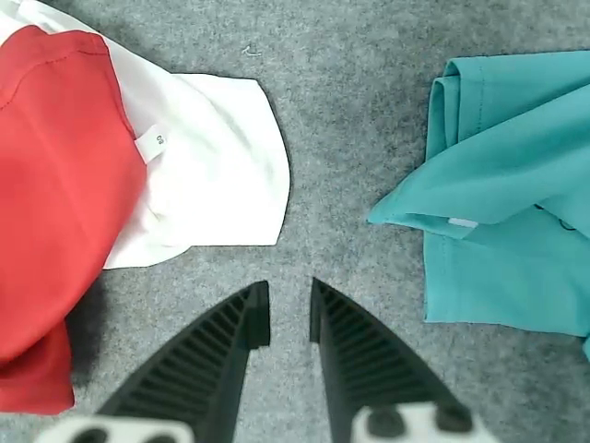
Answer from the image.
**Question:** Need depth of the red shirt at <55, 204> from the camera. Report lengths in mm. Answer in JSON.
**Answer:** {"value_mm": 210}

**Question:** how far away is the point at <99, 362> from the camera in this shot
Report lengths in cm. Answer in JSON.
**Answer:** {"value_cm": 26.3}

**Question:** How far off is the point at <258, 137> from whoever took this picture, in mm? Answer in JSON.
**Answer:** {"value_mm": 232}

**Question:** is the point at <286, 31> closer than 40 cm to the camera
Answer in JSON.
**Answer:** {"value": true}

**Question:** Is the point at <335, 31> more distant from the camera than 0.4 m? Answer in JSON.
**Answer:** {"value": false}

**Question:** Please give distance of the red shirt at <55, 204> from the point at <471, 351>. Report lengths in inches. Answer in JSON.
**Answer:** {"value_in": 9.4}

